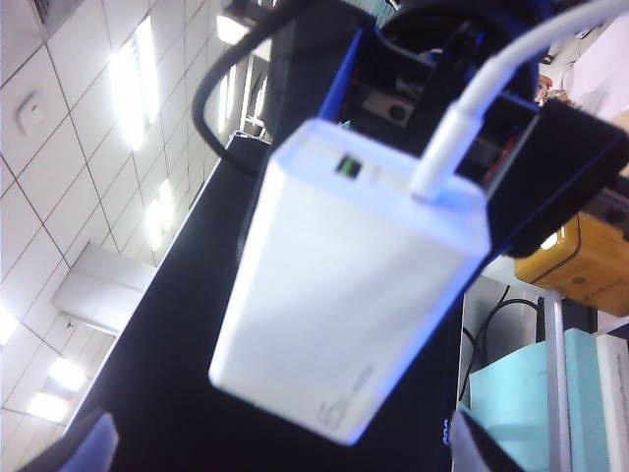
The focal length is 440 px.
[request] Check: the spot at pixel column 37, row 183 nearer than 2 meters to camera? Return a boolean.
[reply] false
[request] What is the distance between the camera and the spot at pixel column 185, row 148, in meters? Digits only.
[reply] 4.26
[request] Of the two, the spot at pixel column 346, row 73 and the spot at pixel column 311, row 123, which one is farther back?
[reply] spot at pixel column 346, row 73
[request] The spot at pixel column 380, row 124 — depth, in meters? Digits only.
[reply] 0.18
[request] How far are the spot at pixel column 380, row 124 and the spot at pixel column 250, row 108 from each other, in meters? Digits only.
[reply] 4.43
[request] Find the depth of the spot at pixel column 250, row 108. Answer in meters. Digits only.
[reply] 4.37
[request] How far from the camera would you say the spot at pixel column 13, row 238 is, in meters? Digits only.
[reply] 2.50
